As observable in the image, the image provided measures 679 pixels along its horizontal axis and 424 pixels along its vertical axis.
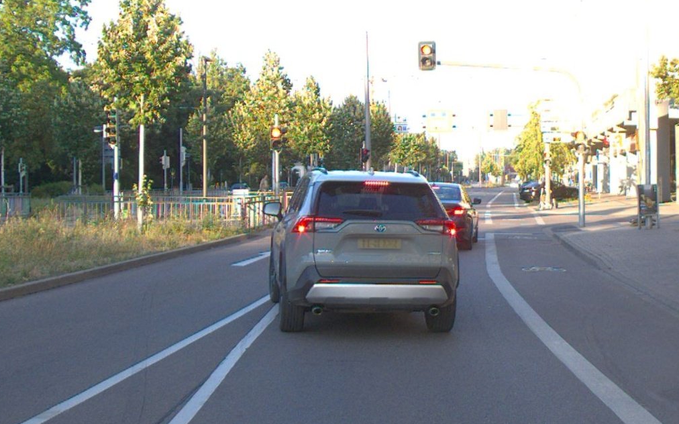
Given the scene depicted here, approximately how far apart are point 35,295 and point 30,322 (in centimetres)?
256

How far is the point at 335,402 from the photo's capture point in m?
7.89

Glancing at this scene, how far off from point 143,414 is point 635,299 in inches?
367

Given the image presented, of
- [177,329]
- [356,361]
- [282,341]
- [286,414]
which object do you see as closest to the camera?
[286,414]

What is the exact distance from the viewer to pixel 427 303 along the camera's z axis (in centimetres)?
1058

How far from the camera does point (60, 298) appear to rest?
47.3 feet

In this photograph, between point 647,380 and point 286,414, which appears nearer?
point 286,414

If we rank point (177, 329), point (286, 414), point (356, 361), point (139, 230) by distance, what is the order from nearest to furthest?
point (286, 414) < point (356, 361) < point (177, 329) < point (139, 230)

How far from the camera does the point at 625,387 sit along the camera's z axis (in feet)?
27.8

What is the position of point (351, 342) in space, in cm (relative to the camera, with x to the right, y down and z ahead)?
(12, 123, 1083)

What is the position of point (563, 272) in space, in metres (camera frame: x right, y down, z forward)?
(3.98, 1.03, 19.02)

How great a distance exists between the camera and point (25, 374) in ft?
29.7

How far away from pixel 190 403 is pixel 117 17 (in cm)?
1957

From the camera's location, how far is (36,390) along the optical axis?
8317 millimetres

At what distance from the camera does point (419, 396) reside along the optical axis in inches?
322

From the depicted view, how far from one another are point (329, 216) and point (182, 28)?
54.4 feet

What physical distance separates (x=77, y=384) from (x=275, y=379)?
4.92 feet

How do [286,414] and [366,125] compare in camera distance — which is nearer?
[286,414]

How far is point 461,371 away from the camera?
30.4 ft

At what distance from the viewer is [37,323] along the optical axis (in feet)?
39.6

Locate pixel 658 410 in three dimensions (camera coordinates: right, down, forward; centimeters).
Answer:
(227, 135, 759)

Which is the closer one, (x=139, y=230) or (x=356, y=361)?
(x=356, y=361)

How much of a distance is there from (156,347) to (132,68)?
1774 centimetres
